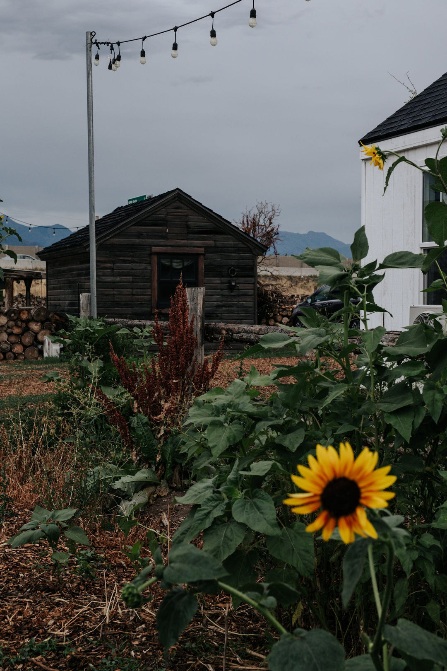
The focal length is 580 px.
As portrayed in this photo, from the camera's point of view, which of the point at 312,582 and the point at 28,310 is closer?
the point at 312,582

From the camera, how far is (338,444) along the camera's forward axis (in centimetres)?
167

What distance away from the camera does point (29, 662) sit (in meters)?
1.80

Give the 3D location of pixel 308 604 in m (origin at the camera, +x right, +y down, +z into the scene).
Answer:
(0.26, 0.81, 1.75)

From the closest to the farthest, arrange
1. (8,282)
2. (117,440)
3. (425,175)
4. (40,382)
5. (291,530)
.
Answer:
(291,530) → (117,440) → (425,175) → (40,382) → (8,282)

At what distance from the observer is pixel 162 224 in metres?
14.2

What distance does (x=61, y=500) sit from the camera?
9.93 ft

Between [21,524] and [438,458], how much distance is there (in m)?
2.08

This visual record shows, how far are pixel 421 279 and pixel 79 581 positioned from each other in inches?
178

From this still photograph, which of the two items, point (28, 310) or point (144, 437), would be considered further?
point (28, 310)

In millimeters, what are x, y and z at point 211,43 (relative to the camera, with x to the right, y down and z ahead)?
(-178, -4256, 8523)

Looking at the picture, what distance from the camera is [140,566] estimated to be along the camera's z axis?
2.20 m

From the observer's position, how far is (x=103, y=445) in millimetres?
4031

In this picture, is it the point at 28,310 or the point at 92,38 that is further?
the point at 28,310

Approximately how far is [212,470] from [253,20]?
7.20 meters

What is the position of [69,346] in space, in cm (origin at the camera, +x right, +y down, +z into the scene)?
(-131, 9, 497)

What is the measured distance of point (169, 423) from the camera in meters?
3.15

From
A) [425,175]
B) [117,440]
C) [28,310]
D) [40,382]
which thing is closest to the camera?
[117,440]

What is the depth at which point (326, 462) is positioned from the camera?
28.4 inches

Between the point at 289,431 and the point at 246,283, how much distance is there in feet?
43.9

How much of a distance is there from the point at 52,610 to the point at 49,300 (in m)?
16.1

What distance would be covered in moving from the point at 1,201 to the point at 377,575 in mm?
2739

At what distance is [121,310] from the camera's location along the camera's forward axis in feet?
45.3
